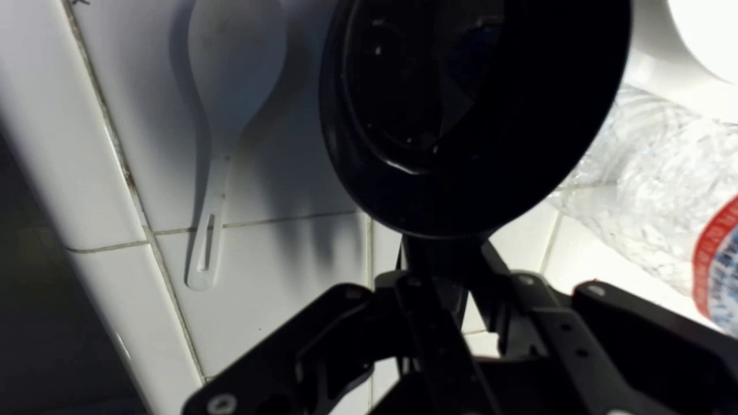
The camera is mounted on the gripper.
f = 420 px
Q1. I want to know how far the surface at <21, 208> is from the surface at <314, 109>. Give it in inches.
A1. 46.7 inches

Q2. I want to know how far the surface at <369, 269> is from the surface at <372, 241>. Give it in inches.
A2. 0.8 inches

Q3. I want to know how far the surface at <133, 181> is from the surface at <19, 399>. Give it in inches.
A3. 67.1 inches

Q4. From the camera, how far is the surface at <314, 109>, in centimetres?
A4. 17.9 centimetres

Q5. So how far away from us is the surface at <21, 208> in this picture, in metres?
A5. 1.028 metres

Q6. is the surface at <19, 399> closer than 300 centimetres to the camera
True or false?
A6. true

